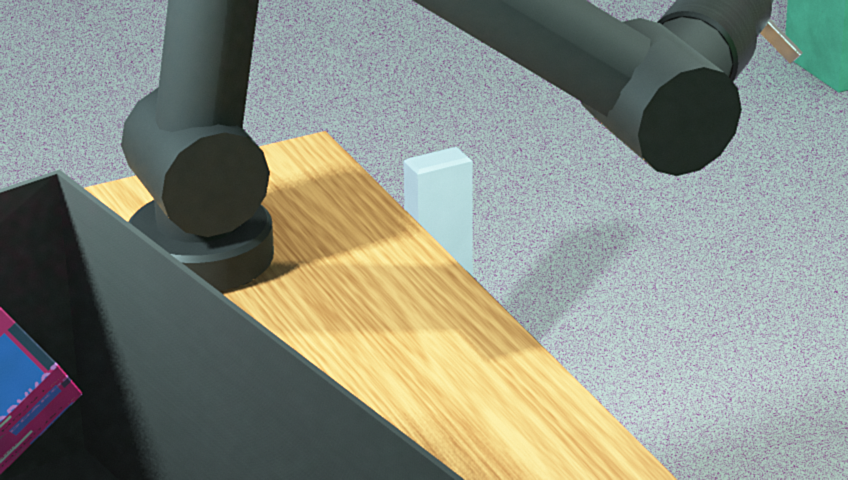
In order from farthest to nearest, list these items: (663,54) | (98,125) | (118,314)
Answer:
(98,125) → (663,54) → (118,314)

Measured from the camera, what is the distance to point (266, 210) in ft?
6.35

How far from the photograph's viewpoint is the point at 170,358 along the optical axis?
5.064 feet

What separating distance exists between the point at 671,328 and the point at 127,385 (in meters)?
1.61

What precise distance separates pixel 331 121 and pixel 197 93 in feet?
5.98

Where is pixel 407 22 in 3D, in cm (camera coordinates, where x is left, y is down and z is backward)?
(2.7, -35.0, -395.0)

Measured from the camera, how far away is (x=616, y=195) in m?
3.44

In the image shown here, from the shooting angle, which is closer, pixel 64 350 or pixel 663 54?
pixel 64 350

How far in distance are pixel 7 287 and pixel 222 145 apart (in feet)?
0.91

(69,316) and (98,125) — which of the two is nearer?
(69,316)

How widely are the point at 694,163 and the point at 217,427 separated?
18.57 inches

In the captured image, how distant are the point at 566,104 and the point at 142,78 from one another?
0.66 m

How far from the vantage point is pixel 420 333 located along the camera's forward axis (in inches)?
72.30

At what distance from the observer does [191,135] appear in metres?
1.83

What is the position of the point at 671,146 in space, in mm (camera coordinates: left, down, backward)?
(-181, -68, -1795)

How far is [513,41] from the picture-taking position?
1790 mm

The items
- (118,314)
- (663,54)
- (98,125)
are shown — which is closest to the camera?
(118,314)

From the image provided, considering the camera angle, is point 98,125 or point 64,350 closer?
point 64,350

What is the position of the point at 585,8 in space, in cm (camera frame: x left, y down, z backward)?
(-11.8, -16.9, -179.6)

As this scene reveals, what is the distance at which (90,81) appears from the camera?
377.9 cm

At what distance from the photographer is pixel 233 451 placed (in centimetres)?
151.0

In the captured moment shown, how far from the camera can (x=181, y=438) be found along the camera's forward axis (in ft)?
5.14

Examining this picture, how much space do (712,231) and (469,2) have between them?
162.2 centimetres
